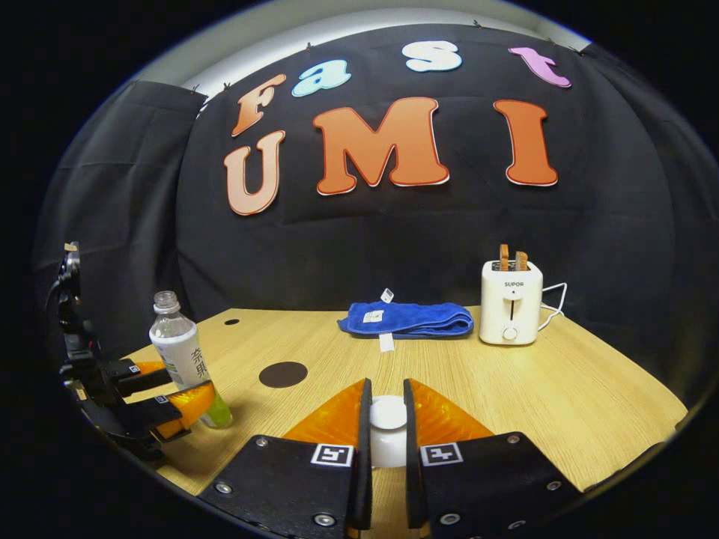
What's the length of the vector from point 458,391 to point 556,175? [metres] 0.593 metres.
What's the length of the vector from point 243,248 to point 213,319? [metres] 0.326 metres.
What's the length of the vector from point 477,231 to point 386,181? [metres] 0.271 metres.
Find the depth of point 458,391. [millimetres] 276 millimetres.
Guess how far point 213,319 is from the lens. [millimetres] 759 millimetres.
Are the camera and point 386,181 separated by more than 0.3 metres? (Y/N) Y.
